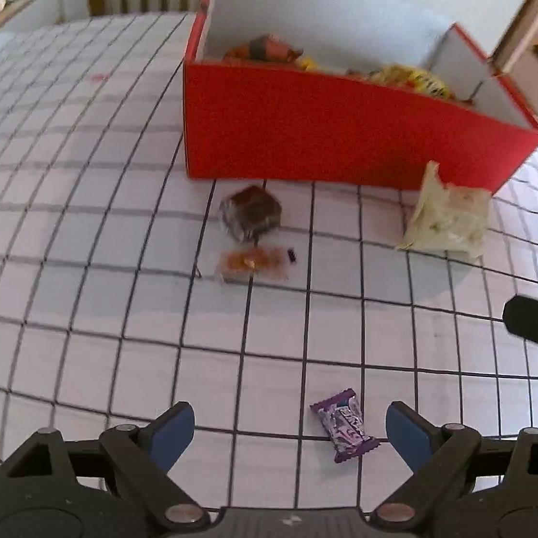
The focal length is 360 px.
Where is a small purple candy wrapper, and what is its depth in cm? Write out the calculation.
Location: (345, 425)
Edges: (327, 434), (363, 417)
Size in pixels = √((363 − 327)² + (434 − 417)²) = 40 px
Actual size ≈ 2.4 cm
Depth = focal length × actual size ÷ size in pixels = 360 × 2.4 ÷ 40 = 21.6 cm
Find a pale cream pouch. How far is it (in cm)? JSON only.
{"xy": [446, 217], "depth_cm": 23.5}
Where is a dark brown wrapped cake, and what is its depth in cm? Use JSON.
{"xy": [251, 212], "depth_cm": 22.5}
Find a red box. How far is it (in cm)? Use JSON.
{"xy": [343, 140], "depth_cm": 22.6}
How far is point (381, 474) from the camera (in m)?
0.205
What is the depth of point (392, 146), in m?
0.232
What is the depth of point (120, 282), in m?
0.218
